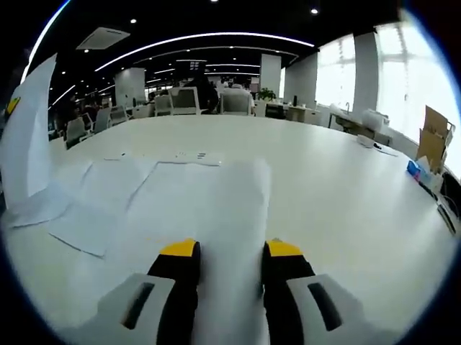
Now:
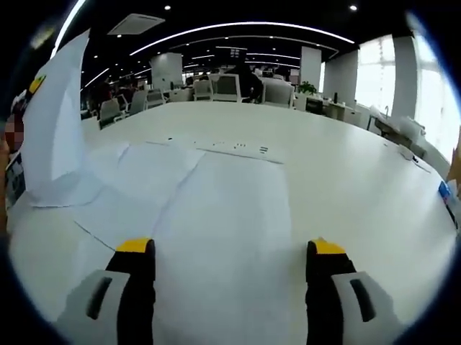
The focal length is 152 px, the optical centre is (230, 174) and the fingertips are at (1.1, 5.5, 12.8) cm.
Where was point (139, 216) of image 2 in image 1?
[98, 223]
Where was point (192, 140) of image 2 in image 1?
[142, 153]
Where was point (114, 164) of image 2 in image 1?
[78, 181]
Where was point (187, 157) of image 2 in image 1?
[140, 169]
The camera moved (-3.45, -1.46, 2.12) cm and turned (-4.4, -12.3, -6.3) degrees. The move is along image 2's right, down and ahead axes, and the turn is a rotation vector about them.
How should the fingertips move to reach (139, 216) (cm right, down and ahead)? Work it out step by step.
Match in image 1: (98, 223)
Lens distortion: too large to triangulate
Depth by eye ~ 13.6 cm
Right of the camera ~ -9.7 cm
Down from the camera ~ 4.5 cm
From the fingertips = (right, down, depth) - fingertips = (-9.7, 4.5, 13.6) - (1.1, 5.5, 12.8) = (-10.8, -1.0, 0.8) cm
Between the fingers? no
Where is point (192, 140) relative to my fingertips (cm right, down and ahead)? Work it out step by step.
Match in image 1: (142, 153)
Lens distortion: too large to triangulate
Depth by eye ~ 30.4 cm
Right of the camera ~ -8.0 cm
Down from the camera ~ -7.1 cm
From the fingertips = (right, down, depth) - fingertips = (-8.0, -7.1, 30.4) - (1.1, 5.5, 12.8) = (-9.1, -12.6, 17.6) cm
Between the fingers? no
